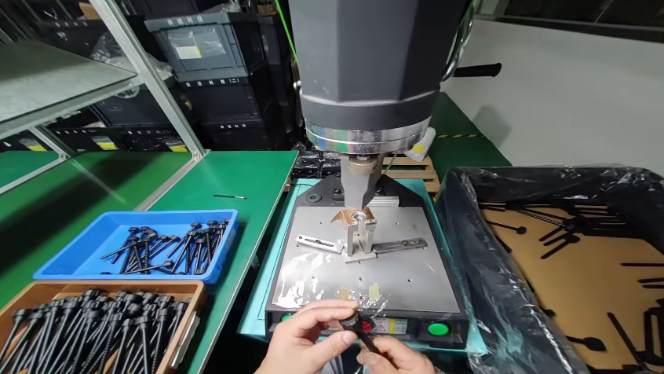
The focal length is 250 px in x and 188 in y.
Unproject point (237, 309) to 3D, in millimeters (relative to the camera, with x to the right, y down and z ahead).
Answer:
(-229, 393, 539)

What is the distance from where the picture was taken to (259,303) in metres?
0.532

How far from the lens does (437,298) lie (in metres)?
0.459

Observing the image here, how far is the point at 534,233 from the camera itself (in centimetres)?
67.0

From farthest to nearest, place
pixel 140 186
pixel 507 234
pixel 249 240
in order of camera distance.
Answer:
1. pixel 140 186
2. pixel 507 234
3. pixel 249 240

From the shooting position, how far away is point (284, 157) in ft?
3.205

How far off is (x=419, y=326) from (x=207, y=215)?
615mm

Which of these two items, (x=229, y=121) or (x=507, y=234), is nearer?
(x=507, y=234)

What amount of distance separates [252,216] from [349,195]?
1.335 ft

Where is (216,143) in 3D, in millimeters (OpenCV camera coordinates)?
(-698, -338, 1504)

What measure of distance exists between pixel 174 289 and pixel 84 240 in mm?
320

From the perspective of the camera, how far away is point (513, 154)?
2228 mm

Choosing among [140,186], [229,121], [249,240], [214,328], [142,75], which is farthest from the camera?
[229,121]

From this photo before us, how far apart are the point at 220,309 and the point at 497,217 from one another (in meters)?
0.774

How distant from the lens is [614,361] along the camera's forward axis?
40.0 cm

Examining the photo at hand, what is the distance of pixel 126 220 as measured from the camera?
660 millimetres

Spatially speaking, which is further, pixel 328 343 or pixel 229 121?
pixel 229 121

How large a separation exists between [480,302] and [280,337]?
0.441 m

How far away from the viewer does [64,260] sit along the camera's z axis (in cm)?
52.1

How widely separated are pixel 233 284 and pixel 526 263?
0.696m

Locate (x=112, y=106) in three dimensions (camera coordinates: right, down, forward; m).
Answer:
(-1.158, -0.549, 1.314)

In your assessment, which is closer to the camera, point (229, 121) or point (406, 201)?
point (406, 201)

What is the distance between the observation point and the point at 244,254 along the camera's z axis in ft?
1.860
